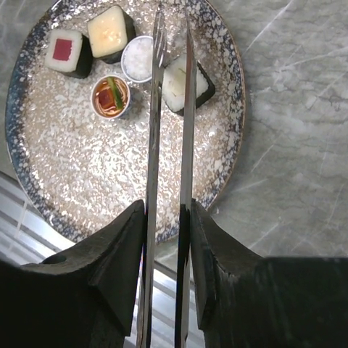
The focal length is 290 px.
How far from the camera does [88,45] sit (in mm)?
287

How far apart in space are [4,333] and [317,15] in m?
0.285

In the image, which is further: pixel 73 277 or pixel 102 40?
pixel 102 40

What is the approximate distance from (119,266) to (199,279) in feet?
0.087

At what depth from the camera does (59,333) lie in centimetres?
5.5

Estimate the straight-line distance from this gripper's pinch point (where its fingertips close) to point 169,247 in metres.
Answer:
0.149

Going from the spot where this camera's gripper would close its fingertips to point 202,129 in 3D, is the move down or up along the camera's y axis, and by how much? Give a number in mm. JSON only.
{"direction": "up", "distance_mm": 58}

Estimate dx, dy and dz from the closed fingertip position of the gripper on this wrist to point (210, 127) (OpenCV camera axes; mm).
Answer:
(37, -59, 109)

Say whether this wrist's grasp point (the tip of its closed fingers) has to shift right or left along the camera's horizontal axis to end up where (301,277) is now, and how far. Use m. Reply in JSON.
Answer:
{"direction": "right", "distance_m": 0.018}

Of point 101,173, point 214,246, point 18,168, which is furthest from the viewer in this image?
point 18,168

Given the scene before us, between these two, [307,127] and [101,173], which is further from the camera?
[101,173]

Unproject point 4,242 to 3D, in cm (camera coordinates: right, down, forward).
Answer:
(-21.7, 8.9, 36.4)

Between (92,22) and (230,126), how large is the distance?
0.549ft

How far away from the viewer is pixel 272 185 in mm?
250

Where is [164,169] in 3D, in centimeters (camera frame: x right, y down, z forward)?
(-0.9, -0.4, 27.6)

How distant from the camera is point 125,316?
101 mm

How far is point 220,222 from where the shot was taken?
0.268 meters

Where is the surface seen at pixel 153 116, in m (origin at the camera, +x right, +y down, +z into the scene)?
(-0.010, -0.029, 0.144)

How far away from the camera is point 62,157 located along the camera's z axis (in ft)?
1.047

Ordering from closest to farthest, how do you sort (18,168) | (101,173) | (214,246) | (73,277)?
(73,277), (214,246), (101,173), (18,168)

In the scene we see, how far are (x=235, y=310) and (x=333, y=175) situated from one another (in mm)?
219

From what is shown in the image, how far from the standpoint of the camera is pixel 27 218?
0.351m

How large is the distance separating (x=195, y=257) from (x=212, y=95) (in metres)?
0.181

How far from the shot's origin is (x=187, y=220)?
143mm

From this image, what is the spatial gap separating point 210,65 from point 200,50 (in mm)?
18

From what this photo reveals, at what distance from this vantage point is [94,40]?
0.272 metres

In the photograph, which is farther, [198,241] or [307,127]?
[307,127]
